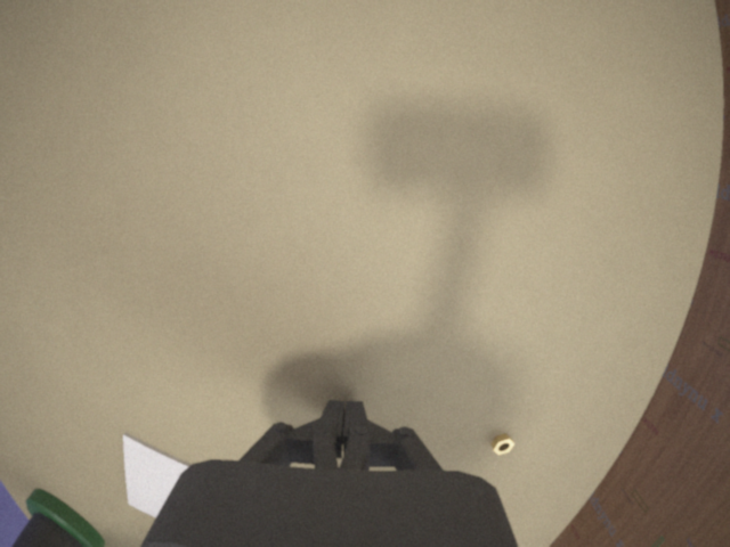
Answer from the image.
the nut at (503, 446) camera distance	0.15 m
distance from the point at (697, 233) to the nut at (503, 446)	0.15 m
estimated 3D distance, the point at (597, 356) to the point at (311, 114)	0.16 m
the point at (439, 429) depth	0.15 m
